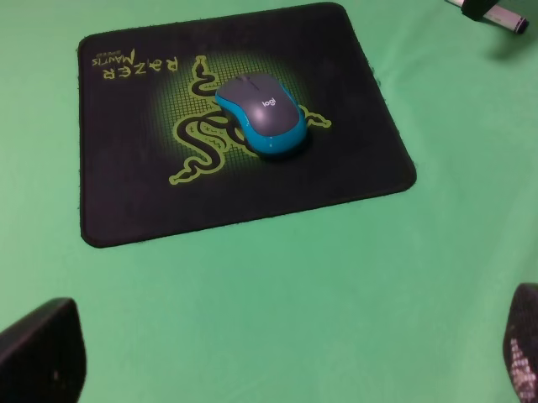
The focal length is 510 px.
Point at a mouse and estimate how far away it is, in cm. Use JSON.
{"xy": [262, 113], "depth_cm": 41.6}
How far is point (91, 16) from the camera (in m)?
0.53
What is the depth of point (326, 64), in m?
0.50
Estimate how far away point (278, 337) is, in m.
0.35
